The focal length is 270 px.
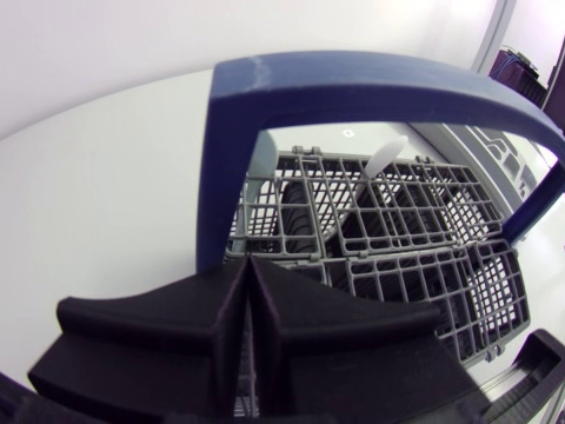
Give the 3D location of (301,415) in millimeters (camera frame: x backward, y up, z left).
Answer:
(-29, -28, -4)

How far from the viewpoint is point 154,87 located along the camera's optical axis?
0.385 metres

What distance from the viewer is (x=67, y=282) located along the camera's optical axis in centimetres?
19.0

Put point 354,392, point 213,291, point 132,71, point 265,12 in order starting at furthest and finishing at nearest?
point 265,12 > point 132,71 > point 213,291 > point 354,392

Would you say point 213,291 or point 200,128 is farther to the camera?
point 200,128

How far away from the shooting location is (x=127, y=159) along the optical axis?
0.288 metres

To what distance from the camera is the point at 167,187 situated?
0.906 ft

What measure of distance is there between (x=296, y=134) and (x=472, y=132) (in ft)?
1.127

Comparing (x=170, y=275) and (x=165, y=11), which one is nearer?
(x=170, y=275)

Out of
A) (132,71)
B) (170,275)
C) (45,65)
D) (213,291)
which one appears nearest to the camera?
(213,291)

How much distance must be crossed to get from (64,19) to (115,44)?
0.107m

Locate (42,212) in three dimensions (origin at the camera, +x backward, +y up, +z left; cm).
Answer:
(-22.1, -0.7, 27.9)

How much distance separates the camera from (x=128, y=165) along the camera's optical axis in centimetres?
28.3

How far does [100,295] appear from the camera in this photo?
0.194 metres

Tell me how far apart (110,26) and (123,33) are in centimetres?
2.8

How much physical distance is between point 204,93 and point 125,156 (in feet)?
0.579

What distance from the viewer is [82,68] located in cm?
30.0

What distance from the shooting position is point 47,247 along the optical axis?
20.1cm

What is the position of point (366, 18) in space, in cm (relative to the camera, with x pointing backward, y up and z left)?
(-54.7, 50.2, -24.3)

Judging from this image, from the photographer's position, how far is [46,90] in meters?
0.279

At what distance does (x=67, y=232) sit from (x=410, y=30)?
1015mm

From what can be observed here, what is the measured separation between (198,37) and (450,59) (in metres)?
1.192

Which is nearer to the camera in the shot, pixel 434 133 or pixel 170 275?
pixel 170 275
